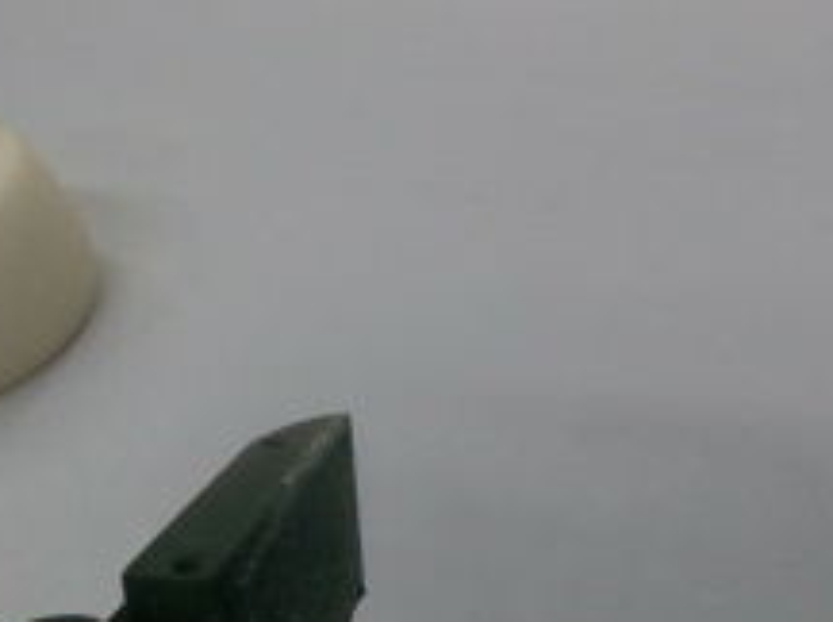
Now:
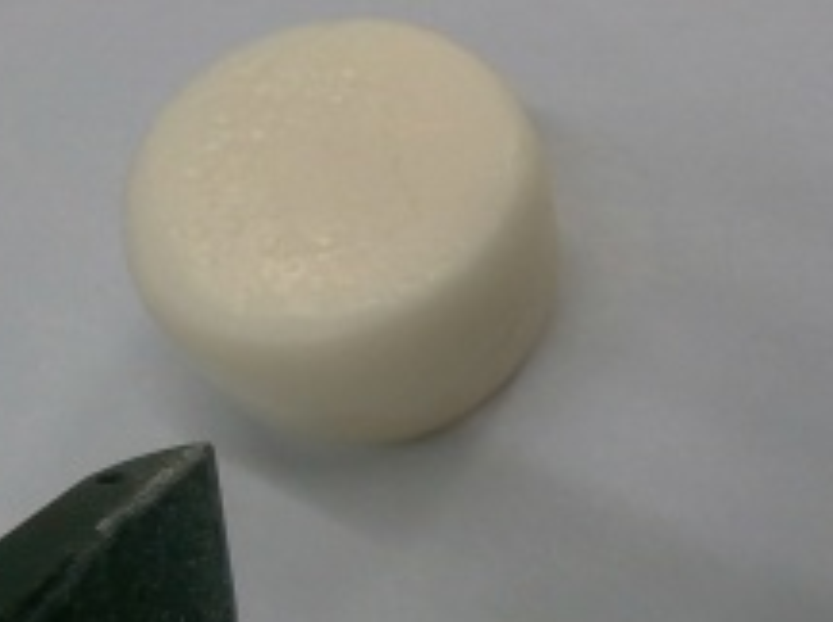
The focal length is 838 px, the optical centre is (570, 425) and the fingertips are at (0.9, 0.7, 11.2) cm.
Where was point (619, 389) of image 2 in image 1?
[153, 342]
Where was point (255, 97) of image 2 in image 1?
out of view
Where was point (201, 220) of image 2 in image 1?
out of view
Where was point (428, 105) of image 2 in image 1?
out of view
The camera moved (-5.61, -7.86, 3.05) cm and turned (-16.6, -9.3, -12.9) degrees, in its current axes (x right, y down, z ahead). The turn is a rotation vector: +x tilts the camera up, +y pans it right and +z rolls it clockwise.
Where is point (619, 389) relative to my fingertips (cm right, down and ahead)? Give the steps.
Match in image 1: (153, 342)
Lens distortion: small
With the camera's turn undone = (153, 342) rotated by (16.6, 9.3, 12.9) degrees = (340, 16)
Disparity in y = 16 - 389 = -373 px
Pixels from centre = 16 - 425 = -409 px
Depth = (focal length * move down - pixels from centre * move ahead) / disparity = (838 * (-7.86) - (-409) * 3.05) / (-373) = (-6586.68 - (-1247.45)) / (-373) = -5339.23 / (-373) = 14.3 cm
Right of the camera = (x - centre x) * depth / focal length = (619 - 570) * 14.3 / 838 = 0.8 cm
Down from the camera = (y - centre y) * depth / focal length = (389 - 425) * 14.3 / 838 = -0.6 cm
Offset = (right, down, depth) - fingertips = (0.8, -0.6, 14.3) - (0.9, 0.7, 11.2) = (-0.1, -1.3, 3.1) cm
Would the fingertips close on that exact spot? no
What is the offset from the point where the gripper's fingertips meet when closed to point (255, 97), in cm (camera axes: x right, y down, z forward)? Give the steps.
Match in image 1: out of view, so can't triangulate
Depth by eye ≈ 12.6 cm
Right of the camera = (x - centre x) * depth / focal length = (255 - 570) * 12.6 / 838 = -4.7 cm
Down from the camera = (y - centre y) * depth / focal length = (97 - 425) * 12.6 / 838 = -4.9 cm
Offset = (right, down, depth) - fingertips = (-4.7, -4.9, 12.6) - (0.9, 0.7, 11.2) = (-5.6, -5.6, 1.4) cm
Would the fingertips close on that exact spot? no
